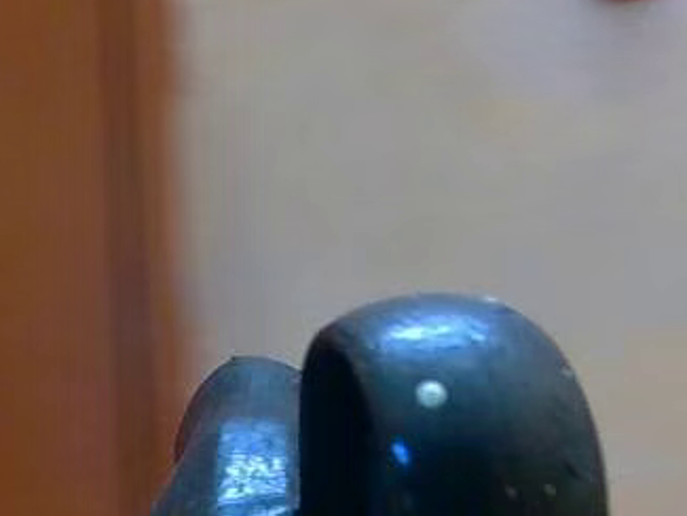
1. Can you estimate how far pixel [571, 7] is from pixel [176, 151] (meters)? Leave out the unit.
0.28
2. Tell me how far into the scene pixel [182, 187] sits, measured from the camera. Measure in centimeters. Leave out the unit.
58
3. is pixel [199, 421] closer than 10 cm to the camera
Yes
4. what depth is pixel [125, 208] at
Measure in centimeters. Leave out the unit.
56
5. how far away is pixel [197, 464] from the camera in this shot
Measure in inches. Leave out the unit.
3
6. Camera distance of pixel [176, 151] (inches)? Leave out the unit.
23
